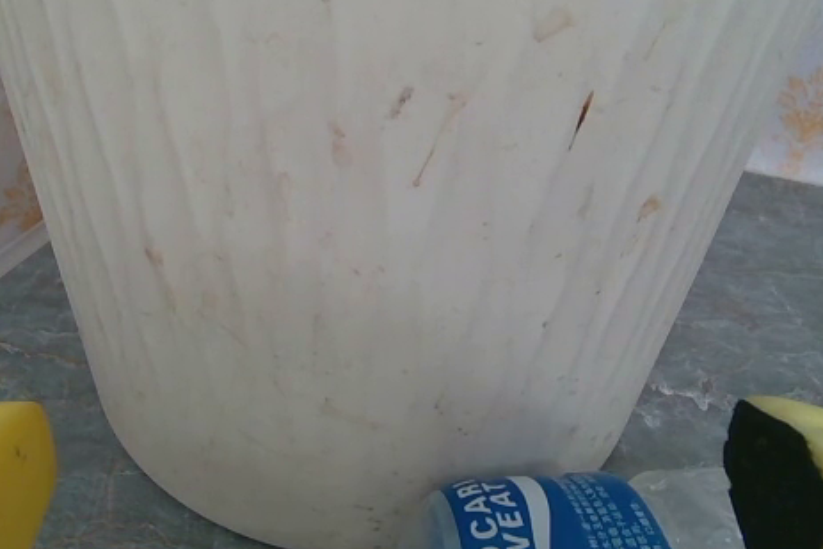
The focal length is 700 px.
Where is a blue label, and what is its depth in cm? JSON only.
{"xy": [576, 537], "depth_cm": 14.9}
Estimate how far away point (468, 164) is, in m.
0.13
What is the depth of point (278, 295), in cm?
14.9
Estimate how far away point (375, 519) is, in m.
0.19
